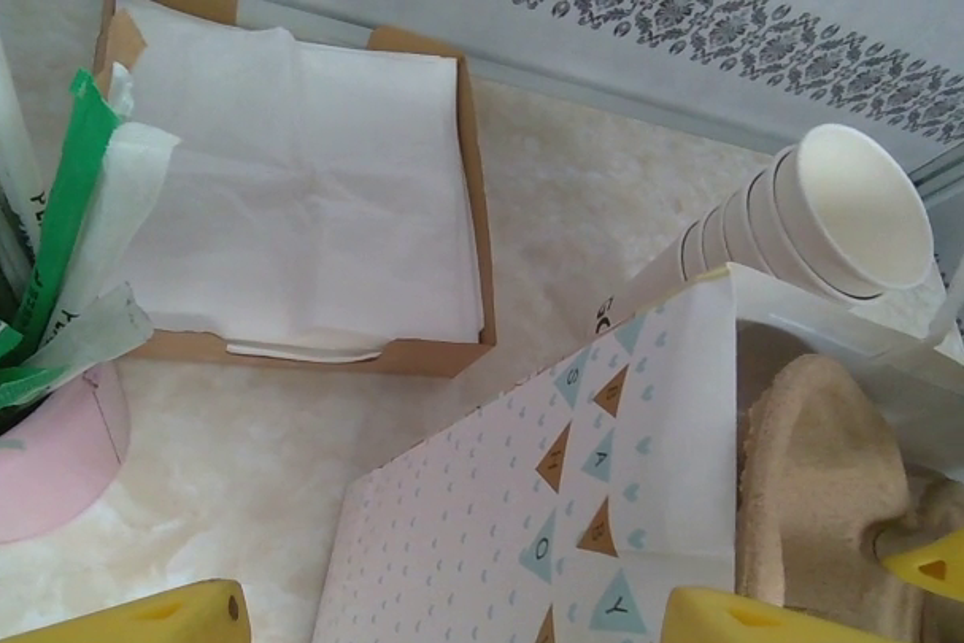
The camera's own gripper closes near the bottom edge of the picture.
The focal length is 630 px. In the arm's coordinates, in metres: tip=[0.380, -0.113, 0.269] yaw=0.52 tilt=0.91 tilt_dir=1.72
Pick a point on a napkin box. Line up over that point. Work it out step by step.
Napkin box: at (305, 191)
Going straight down, the gripper lands at: (241, 620)
Error right in the picture ≈ 0.000 m
Error up in the picture ≈ 0.222 m
Picture right, in the arm's axes = (cos(yaw), sin(yaw)) = (cos(0.52), sin(0.52)) = (0.868, 0.497)
Picture up, in the arm's axes = (-sin(yaw), cos(yaw)) = (-0.497, 0.868)
Move = error right × picture right + error up × picture up = 0.000 × (0.868, 0.497) + 0.222 × (-0.497, 0.868) = (-0.110, 0.193) m
Target = tip + move = (0.380, -0.113) + (-0.110, 0.193) = (0.270, 0.080) m
Length of the move = √((-0.110)² + 0.193²) = 0.222 m
Lined up before moving (within 0.02 m)? 0.222 ≥ 0.02, so no
